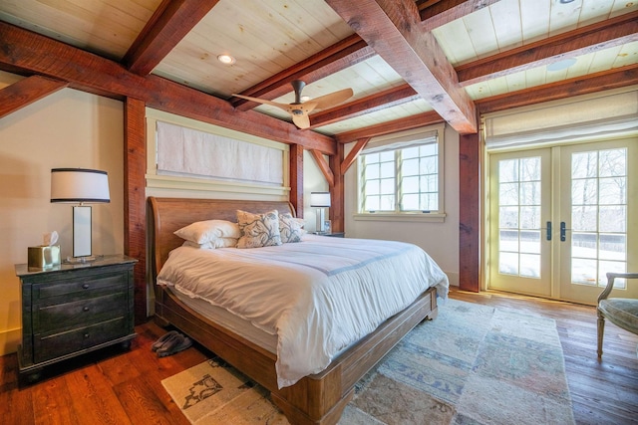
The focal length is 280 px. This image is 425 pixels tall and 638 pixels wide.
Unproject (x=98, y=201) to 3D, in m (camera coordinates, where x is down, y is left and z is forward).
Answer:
(-0.09, 1.78, 2.21)

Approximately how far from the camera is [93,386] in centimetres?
180

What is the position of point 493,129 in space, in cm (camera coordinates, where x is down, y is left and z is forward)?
(-113, -238, 374)

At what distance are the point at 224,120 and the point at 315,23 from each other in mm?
1795

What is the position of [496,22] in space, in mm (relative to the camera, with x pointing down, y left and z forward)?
(-1491, -1393, 2154)

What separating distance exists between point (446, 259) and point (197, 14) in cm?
415

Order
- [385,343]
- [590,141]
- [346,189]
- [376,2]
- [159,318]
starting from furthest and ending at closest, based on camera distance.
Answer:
[346,189]
[590,141]
[159,318]
[385,343]
[376,2]

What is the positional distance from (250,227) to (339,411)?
1923 mm

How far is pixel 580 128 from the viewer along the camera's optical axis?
10.4 feet

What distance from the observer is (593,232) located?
330 cm

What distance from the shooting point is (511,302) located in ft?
11.2

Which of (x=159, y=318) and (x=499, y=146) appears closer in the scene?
(x=159, y=318)

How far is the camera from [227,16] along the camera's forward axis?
2051 mm

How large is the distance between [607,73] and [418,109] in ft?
6.47

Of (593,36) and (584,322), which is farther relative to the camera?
(584,322)

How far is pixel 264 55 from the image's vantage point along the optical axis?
2.54m

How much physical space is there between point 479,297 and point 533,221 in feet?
4.08

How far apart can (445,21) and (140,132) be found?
2.89 meters

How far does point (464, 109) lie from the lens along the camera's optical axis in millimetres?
3166

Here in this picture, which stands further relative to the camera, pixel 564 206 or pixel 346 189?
pixel 346 189

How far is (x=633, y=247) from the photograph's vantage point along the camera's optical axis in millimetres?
3080

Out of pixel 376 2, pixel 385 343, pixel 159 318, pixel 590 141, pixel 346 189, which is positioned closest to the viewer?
pixel 376 2

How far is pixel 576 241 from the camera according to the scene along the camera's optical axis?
340cm
